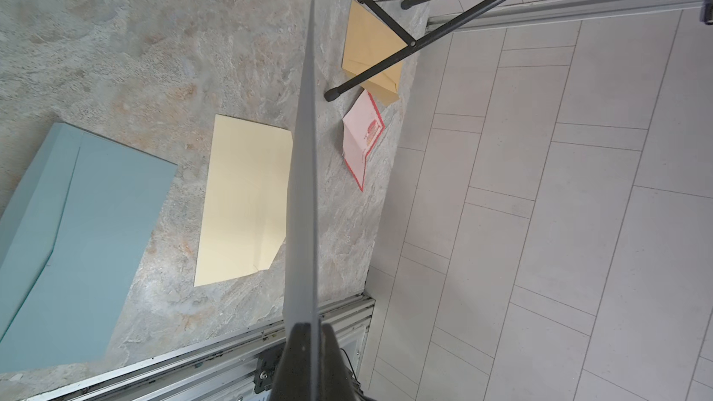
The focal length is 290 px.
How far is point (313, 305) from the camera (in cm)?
9.6
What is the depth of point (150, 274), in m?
0.34
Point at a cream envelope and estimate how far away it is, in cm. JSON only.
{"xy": [248, 175], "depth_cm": 41.7}
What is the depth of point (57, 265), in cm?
27.4
